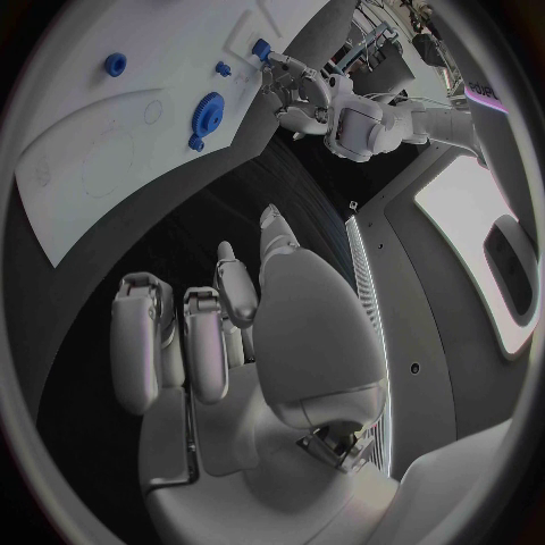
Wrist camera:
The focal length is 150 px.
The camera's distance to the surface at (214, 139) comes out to 25.7 cm.
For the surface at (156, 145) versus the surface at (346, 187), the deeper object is the surface at (346, 187).
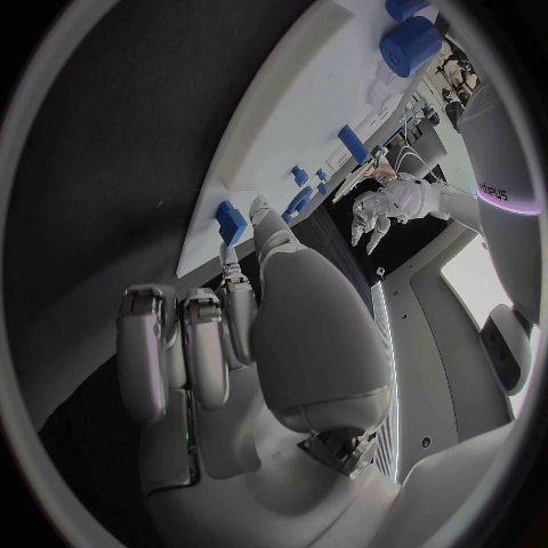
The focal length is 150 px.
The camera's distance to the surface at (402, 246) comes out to 233.0 cm.
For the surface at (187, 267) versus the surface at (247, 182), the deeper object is the surface at (187, 267).
